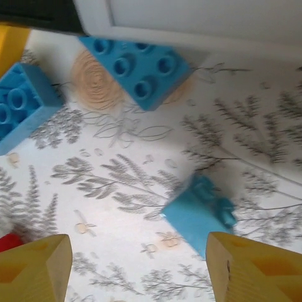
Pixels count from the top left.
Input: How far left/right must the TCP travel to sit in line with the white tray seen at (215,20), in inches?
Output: Maybe 1.2 inches right.
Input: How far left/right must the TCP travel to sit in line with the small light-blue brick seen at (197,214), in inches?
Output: Maybe 1.1 inches right.
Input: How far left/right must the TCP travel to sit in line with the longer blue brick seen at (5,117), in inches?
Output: Maybe 3.3 inches left.
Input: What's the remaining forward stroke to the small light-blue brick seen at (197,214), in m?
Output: 0.021 metres in the pointing direction.
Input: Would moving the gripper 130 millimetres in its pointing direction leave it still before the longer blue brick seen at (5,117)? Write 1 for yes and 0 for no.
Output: 0
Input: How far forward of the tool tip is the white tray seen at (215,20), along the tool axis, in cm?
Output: Around 3.7 centimetres to go.
